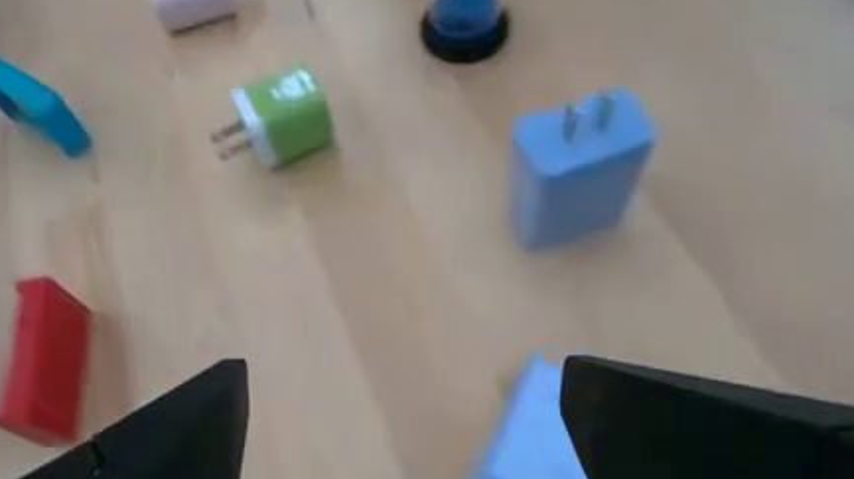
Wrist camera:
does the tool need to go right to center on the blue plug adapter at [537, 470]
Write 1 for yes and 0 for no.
1
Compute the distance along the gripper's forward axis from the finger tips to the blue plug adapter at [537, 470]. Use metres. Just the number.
0.075
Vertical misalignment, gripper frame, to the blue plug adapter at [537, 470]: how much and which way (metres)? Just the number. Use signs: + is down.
0.074
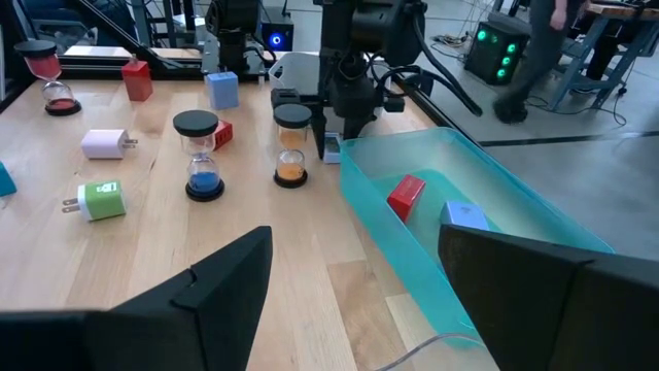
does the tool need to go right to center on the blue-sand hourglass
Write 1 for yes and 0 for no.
0
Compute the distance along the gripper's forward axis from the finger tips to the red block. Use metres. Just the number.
0.254
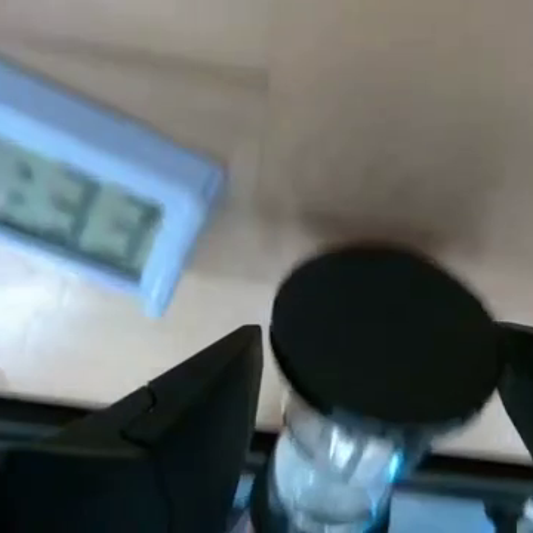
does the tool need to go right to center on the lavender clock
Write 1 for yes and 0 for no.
0
